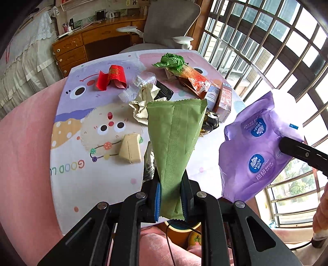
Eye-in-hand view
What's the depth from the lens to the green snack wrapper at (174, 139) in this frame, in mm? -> ~87 millimeters
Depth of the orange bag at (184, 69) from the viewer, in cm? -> ~37.2 centimeters
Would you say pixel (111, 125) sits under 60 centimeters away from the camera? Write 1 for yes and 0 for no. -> 1
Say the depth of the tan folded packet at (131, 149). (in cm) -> ~25.0 centimeters
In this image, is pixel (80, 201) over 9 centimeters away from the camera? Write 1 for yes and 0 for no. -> 1
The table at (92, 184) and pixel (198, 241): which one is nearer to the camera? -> the table at (92, 184)
